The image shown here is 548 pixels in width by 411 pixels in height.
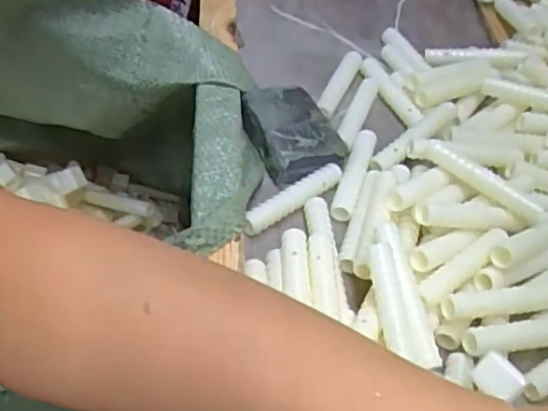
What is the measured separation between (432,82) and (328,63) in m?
0.084

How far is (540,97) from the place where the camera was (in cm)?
45.2

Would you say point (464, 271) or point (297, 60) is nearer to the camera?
point (464, 271)

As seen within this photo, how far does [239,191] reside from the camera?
1.145 feet

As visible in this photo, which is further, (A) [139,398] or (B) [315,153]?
(B) [315,153]

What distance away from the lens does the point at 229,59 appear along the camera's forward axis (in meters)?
0.433

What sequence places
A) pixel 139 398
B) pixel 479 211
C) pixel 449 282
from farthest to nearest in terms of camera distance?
1. pixel 479 211
2. pixel 449 282
3. pixel 139 398

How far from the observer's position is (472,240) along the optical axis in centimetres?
36.2

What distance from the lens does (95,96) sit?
477 millimetres

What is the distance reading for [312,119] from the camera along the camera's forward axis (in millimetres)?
414

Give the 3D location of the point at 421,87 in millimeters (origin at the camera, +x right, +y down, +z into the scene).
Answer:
(108, -87, 449)

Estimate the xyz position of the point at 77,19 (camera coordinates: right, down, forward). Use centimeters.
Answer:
(-14.6, -13.8, 44.4)

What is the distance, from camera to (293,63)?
0.486 m

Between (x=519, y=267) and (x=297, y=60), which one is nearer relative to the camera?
(x=519, y=267)

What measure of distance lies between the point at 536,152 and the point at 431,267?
0.470 feet

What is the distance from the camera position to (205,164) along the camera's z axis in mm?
365

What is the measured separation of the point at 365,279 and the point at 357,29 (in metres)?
0.270

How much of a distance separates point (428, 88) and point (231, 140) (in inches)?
6.48

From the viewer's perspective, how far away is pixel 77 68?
46.5 cm

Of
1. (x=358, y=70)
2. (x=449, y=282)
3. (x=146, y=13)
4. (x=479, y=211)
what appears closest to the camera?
(x=449, y=282)

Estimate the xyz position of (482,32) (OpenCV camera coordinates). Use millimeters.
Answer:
(196, -163, 575)

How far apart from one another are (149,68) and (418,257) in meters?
0.231

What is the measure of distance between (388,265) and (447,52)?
0.252m
